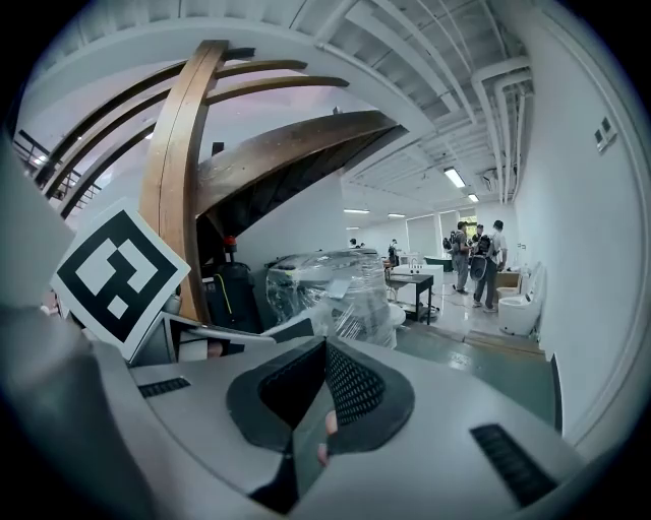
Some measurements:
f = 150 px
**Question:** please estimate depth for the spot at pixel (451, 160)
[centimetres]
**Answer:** 194.2 centimetres

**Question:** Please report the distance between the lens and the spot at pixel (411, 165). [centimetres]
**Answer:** 227.0 centimetres

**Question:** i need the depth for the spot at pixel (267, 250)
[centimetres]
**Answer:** 176.2 centimetres

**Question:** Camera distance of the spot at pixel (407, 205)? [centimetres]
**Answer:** 408.1 centimetres

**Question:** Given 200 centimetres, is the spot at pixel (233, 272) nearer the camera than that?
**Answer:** yep

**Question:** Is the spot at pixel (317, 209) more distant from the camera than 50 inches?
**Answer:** yep

